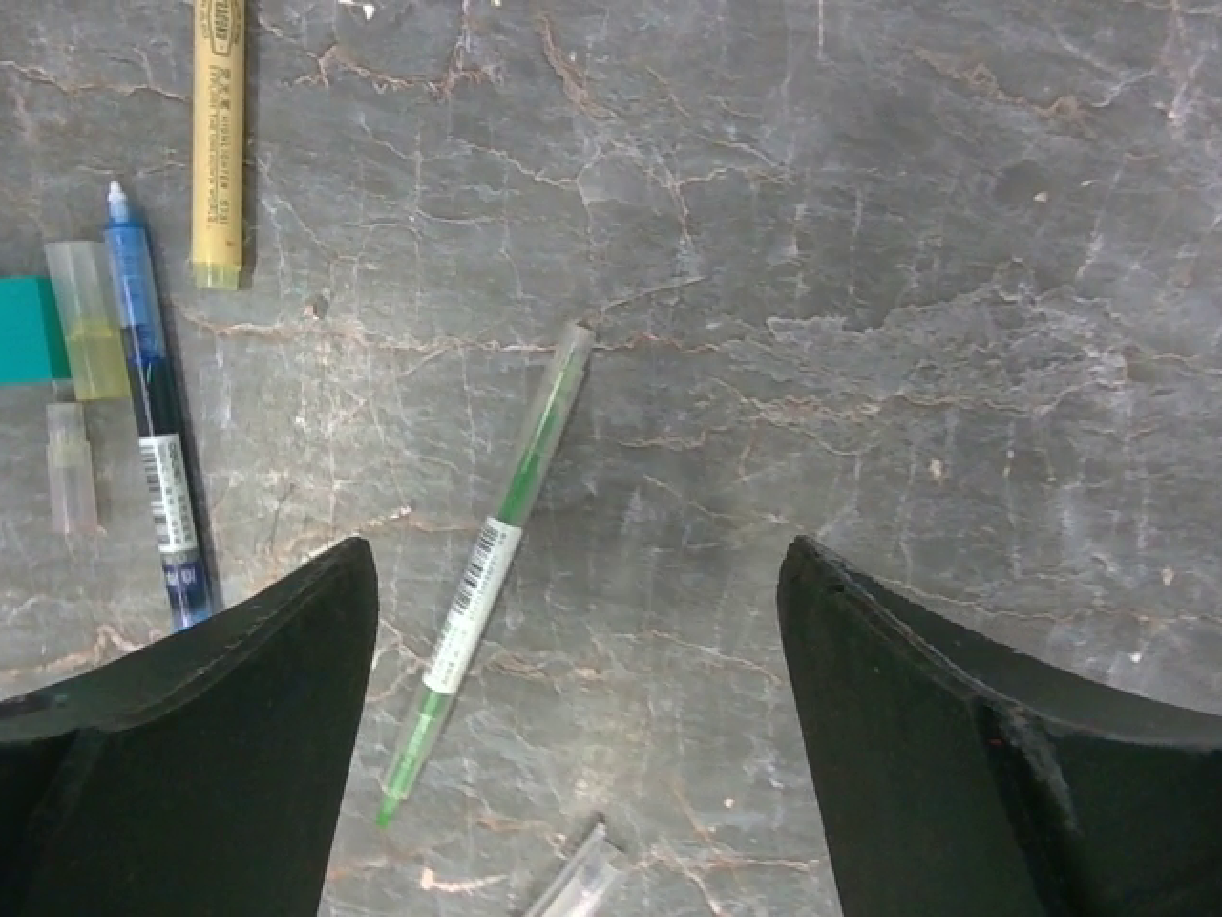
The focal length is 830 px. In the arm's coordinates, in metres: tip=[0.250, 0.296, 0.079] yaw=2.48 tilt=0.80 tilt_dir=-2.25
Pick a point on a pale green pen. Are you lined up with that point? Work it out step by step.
Pale green pen: at (497, 545)
Where the gripper would land if lowered straight down: (576, 500)
Gap right in the image ≈ -0.021 m
Gap up in the image ≈ -0.011 m
Image right, in the arm's axes = (cos(yaw), sin(yaw)) = (cos(2.48), sin(2.48)) = (-0.789, 0.614)
Image up, in the arm's axes = (-sin(yaw), cos(yaw)) = (-0.614, -0.789)
Move = gap right · image right + gap up · image up = -0.021 · (-0.789, 0.614) + (-0.011) · (-0.614, -0.789) = (0.023, -0.004) m
Target = tip + move = (0.250, 0.296) + (0.023, -0.004) = (0.273, 0.292) m
Length of the move = √(0.023² + (-0.004)²) = 0.023 m
Lined up (within 0.02 m)? 0.023 ≥ 0.02, so no
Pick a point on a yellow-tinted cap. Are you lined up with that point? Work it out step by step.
Yellow-tinted cap: at (86, 319)
Where the gripper would land if lowered straight down: (576, 500)
Gap right in the image ≈ -0.120 m
Gap up in the image ≈ 0.046 m
Image right, in the arm's axes = (cos(yaw), sin(yaw)) = (cos(2.48), sin(2.48)) = (-0.789, 0.614)
Image up, in the arm's axes = (-sin(yaw), cos(yaw)) = (-0.614, -0.789)
Move = gap right · image right + gap up · image up = -0.120 · (-0.789, 0.614) + 0.046 · (-0.614, -0.789) = (0.066, -0.110) m
Target = tip + move = (0.250, 0.296) + (0.066, -0.110) = (0.316, 0.186) m
Length of the move = √(0.066² + (-0.110)²) = 0.128 m
Lined up (within 0.02 m)? 0.128 ≥ 0.02, so no
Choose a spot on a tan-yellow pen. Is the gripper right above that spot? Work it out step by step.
Tan-yellow pen: at (218, 134)
Where the gripper would land if lowered straight down: (576, 500)
Gap right in the image ≈ -0.084 m
Gap up in the image ≈ 0.090 m
Image right, in the arm's axes = (cos(yaw), sin(yaw)) = (cos(2.48), sin(2.48)) = (-0.789, 0.614)
Image up, in the arm's axes = (-sin(yaw), cos(yaw)) = (-0.614, -0.789)
Move = gap right · image right + gap up · image up = -0.084 · (-0.789, 0.614) + 0.090 · (-0.614, -0.789) = (0.011, -0.123) m
Target = tip + move = (0.250, 0.296) + (0.011, -0.123) = (0.261, 0.173) m
Length of the move = √(0.011² + (-0.123)²) = 0.123 m
Lined up (within 0.02 m)? 0.123 ≥ 0.02, so no
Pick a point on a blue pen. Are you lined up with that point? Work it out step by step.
Blue pen: at (155, 459)
Where the gripper would land if lowered straight down: (576, 500)
Gap right in the image ≈ -0.106 m
Gap up in the image ≈ 0.012 m
Image right, in the arm's axes = (cos(yaw), sin(yaw)) = (cos(2.48), sin(2.48)) = (-0.789, 0.614)
Image up, in the arm's axes = (-sin(yaw), cos(yaw)) = (-0.614, -0.789)
Move = gap right · image right + gap up · image up = -0.106 · (-0.789, 0.614) + 0.012 · (-0.614, -0.789) = (0.076, -0.075) m
Target = tip + move = (0.250, 0.296) + (0.076, -0.075) = (0.326, 0.221) m
Length of the move = √(0.076² + (-0.075)²) = 0.107 m
Lined up (within 0.02 m)? 0.107 ≥ 0.02, so no
